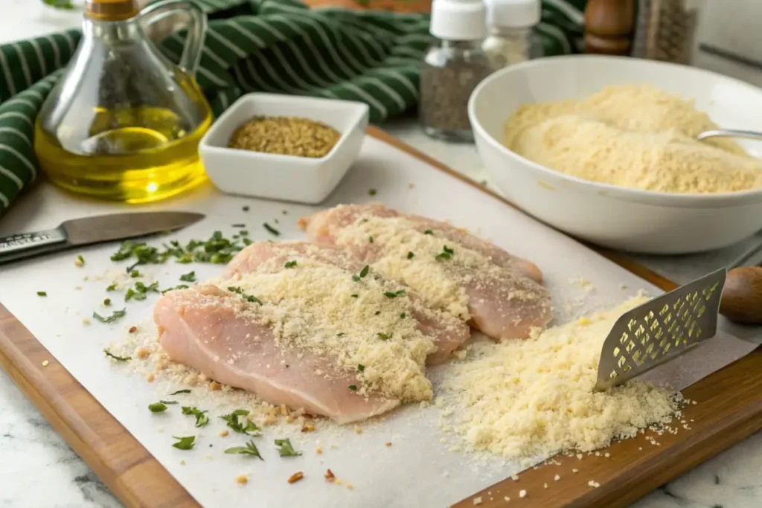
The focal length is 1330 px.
the square white ceramic bowl seen at (280, 166) size along longest axis = 11.1 centimetres
the handheld metal grater seen at (661, 330) camera range = 70.4 centimetres
the raw chicken breast cutlet seen at (309, 331) span across = 8.7 centimetres
the raw chicken breast cutlet seen at (309, 331) camera range = 71.9 centimetres
the raw chicken breast cutlet seen at (309, 331) max extent = 15.9 centimetres
